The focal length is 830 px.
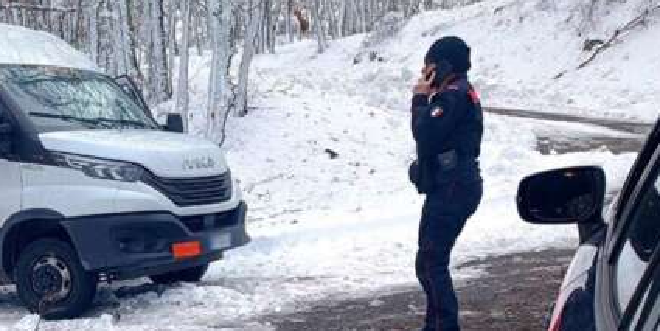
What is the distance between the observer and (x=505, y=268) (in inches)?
325

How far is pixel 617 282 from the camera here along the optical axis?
2053 millimetres

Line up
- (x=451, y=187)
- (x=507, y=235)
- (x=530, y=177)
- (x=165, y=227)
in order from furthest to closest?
(x=507, y=235) > (x=165, y=227) > (x=451, y=187) > (x=530, y=177)

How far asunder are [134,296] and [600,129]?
12.9 metres

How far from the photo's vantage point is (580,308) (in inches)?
84.1

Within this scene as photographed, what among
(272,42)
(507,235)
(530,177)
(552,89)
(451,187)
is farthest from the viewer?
(272,42)

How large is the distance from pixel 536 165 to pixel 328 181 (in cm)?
352

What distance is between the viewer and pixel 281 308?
7.29 meters

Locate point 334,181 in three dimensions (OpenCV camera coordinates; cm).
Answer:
(8, 27, 1428)

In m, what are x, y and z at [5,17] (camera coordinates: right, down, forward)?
(-7.79, -3.54, 19.54)

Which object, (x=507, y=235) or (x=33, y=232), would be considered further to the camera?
(x=507, y=235)

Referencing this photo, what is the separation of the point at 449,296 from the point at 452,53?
1560mm

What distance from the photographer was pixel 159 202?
7.02 meters

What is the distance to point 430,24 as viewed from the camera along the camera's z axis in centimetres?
3654

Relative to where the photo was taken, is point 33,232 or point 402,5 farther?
point 402,5

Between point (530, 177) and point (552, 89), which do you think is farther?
point (552, 89)

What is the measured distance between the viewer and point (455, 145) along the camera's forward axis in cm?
531

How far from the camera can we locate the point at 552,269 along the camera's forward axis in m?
7.99

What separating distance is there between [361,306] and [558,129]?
11867mm

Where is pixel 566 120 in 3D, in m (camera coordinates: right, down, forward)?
(5.62, -1.07, 20.08)

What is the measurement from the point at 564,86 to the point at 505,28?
6503 millimetres

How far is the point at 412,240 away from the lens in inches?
385

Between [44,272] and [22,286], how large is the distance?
300 mm
